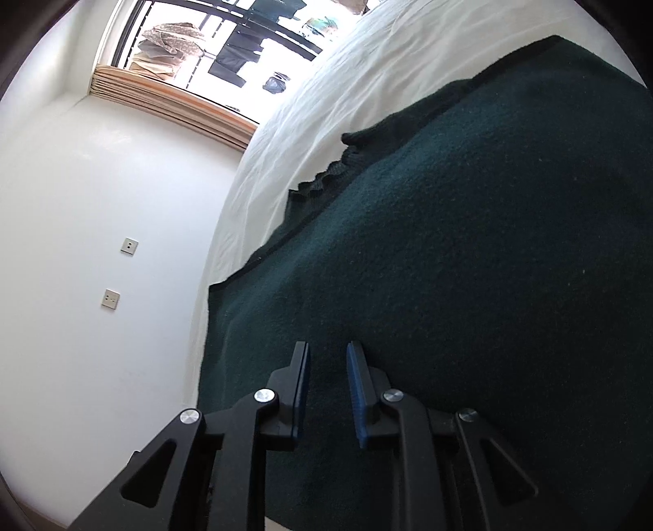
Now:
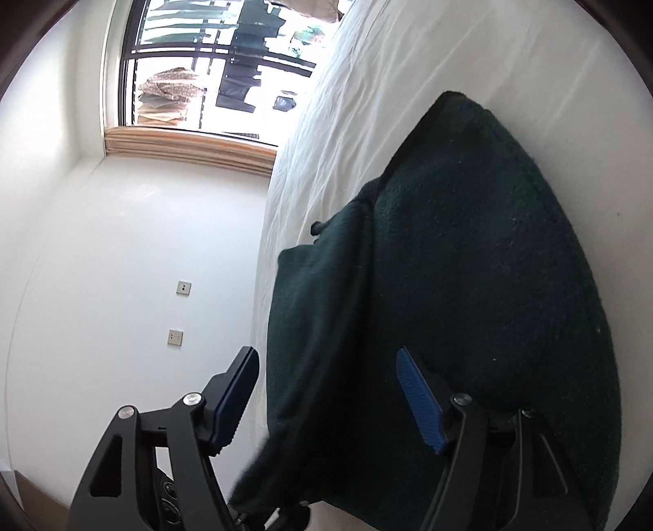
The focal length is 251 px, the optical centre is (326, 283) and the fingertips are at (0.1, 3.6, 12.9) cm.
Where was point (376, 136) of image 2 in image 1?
[446, 63]
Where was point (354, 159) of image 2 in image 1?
[409, 83]
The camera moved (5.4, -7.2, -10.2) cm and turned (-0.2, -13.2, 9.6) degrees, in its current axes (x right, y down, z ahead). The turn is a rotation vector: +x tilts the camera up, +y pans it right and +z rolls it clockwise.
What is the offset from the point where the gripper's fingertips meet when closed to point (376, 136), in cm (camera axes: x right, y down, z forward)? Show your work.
In image 1: (446, 63)
Lens distortion: too large to triangulate
Depth by eye ≈ 21.7 cm
Right of the camera ≈ 5.1 cm
Down from the camera ≈ -14.8 cm
Offset = (right, down, depth) - fingertips = (5.1, -14.8, 21.7) - (0.1, 3.6, 12.9) = (5.0, -18.4, 8.8) cm
Between the fingers? no
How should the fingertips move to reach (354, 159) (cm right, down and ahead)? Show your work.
In image 1: (409, 83)
Lens distortion: too large to triangulate
Depth by eye ≈ 25.5 cm
Right of the camera ≈ 3.2 cm
Down from the camera ≈ -13.9 cm
Offset = (right, down, depth) - fingertips = (3.2, -13.9, 25.5) - (0.1, 3.6, 12.9) = (3.1, -17.5, 12.6) cm
Between the fingers? no
